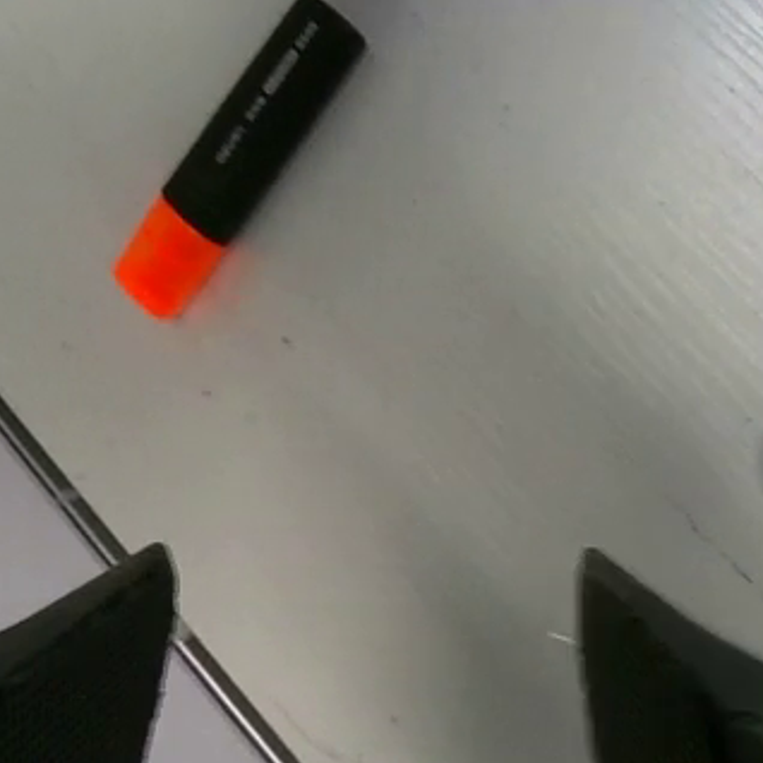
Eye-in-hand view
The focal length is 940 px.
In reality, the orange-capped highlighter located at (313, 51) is 0.025 m wide.
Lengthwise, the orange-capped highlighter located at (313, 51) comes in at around 0.104 m.
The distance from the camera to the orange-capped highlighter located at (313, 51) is 0.261 m.
